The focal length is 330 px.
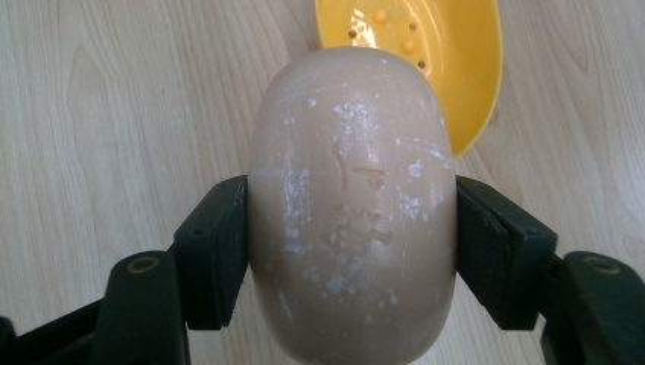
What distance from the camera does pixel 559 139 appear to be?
0.191 meters

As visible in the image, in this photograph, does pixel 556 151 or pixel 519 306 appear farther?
pixel 556 151

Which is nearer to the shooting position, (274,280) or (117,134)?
(274,280)

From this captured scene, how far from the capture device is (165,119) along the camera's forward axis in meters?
0.186

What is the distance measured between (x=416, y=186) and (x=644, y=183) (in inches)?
8.01

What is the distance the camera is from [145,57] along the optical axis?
7.46 inches

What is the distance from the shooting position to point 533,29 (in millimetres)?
197

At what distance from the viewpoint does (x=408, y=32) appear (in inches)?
7.05

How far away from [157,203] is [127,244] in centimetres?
2.7

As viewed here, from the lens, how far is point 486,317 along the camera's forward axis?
181 mm

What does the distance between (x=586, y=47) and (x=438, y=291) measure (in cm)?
20.9

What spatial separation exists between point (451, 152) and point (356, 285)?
0.125ft

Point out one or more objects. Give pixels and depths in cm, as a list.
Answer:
- beige soap bar [353,206]: 7.0 cm
- yellow dish [449,52]: 17.0 cm

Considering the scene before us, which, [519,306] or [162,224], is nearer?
[519,306]

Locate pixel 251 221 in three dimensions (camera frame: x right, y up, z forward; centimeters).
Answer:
(-1.7, -0.9, 8.0)

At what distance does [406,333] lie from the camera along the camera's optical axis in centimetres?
7.1

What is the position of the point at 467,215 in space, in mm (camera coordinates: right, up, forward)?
(35, -8, 79)

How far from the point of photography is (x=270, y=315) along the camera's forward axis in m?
0.077
